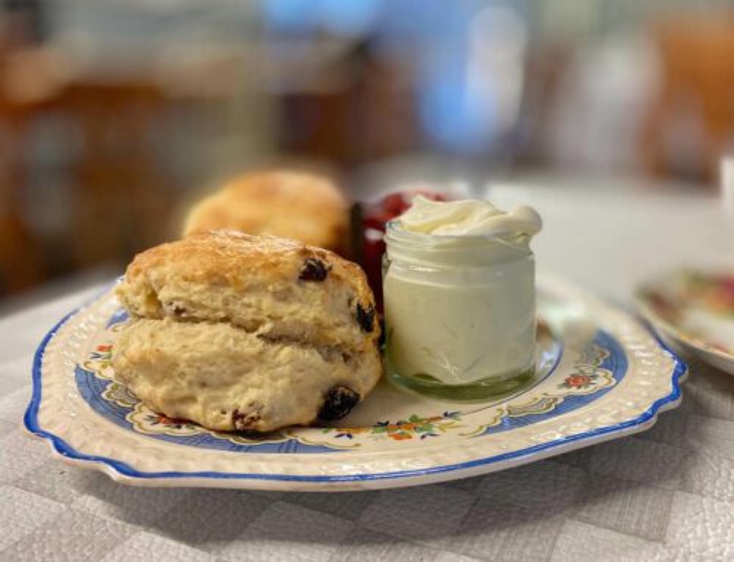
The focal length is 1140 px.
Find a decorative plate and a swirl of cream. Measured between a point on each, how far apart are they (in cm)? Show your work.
Decorative plate: at (378, 435), depth ≈ 31.7 cm
Swirl of cream: at (469, 219), depth ≈ 35.4 cm
Difference in the image plane ≈ 6.8 cm
Depth difference = 35.4 - 31.7 = 3.7 cm
Straight-line distance = √(difference in the image plane² + depth difference²) = √(6.8² + 3.7²) = 7.7 cm
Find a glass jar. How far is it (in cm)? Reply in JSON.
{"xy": [458, 313], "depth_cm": 34.6}
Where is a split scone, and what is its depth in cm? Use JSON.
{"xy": [247, 330], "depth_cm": 32.2}
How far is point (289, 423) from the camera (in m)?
0.318
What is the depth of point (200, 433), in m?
0.314
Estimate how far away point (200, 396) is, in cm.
31.7
